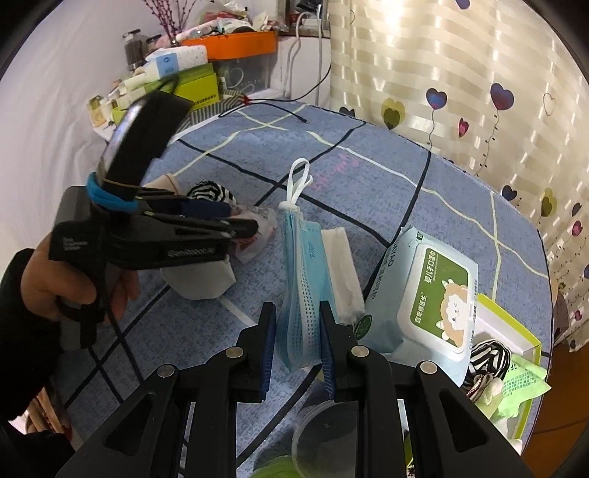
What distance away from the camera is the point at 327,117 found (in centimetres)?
44.2

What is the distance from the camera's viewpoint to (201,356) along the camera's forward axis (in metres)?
0.173

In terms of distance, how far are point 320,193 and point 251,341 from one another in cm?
23.8

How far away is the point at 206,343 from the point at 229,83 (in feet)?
2.196

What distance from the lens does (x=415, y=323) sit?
12.4cm

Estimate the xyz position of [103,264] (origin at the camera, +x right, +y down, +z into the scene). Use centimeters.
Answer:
(-11.0, 0.9, 9.6)

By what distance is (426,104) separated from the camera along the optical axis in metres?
0.339

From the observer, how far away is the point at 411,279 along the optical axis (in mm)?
150

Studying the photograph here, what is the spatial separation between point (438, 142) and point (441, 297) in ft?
1.410

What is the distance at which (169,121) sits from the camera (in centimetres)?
9.5

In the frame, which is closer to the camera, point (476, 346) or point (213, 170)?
point (476, 346)

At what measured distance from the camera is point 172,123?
0.097m

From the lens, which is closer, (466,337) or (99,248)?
(99,248)

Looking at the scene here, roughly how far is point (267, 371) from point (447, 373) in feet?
0.409

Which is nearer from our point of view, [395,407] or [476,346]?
[395,407]

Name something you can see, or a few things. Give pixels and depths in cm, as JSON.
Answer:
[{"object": "blue mask", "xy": [303, 279], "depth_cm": 11.0}]

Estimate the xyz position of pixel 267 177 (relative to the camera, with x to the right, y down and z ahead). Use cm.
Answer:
(-3.7, -10.2, 30.7)

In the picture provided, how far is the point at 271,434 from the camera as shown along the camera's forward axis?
0.139 metres
